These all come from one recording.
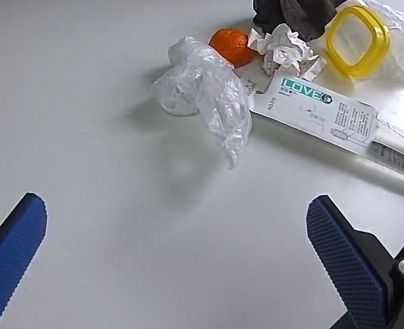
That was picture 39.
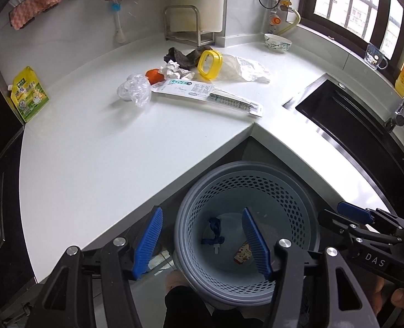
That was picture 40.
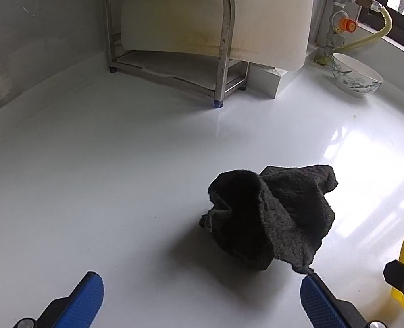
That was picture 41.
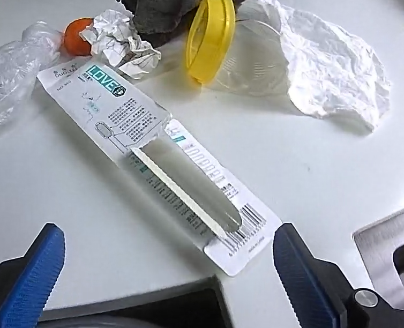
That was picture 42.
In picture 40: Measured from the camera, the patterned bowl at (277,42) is 47.5 centimeters away.
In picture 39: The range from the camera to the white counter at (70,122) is 28.5 centimeters.
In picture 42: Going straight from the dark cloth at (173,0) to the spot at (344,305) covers 29.8 centimeters.
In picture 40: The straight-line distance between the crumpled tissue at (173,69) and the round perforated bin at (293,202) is 37.2 centimeters.
